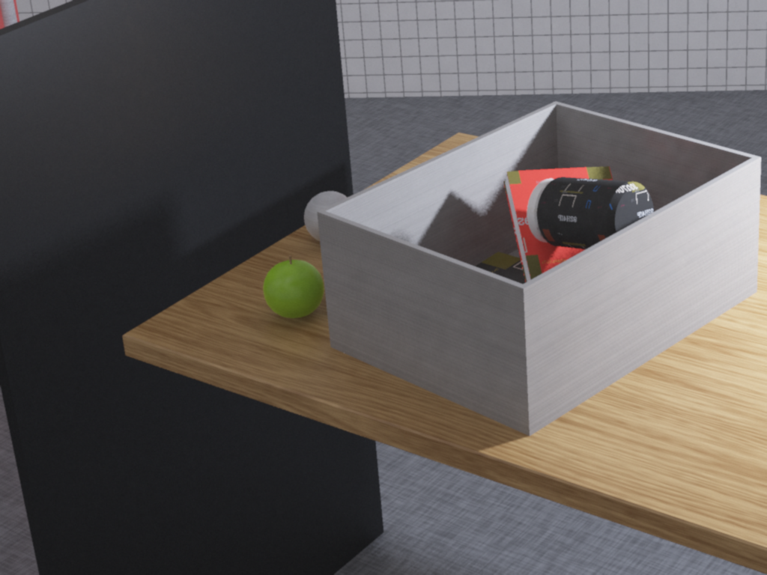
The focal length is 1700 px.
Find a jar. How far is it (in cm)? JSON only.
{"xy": [584, 210], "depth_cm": 183.2}
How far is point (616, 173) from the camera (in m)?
2.057
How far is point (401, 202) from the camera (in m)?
1.939
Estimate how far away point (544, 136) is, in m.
2.089
